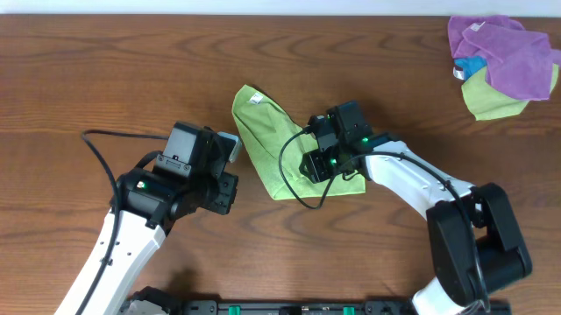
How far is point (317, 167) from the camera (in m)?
0.796
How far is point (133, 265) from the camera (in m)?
0.454
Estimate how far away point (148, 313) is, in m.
0.638
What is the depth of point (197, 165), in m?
0.562
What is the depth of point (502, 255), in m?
0.462
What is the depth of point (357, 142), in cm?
66.0
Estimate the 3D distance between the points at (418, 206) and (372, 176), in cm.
11.3
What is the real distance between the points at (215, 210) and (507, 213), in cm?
41.4
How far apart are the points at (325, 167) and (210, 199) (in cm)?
26.8
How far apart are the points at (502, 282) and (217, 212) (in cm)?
40.8
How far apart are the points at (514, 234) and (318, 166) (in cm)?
39.6
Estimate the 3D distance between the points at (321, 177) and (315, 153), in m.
0.049
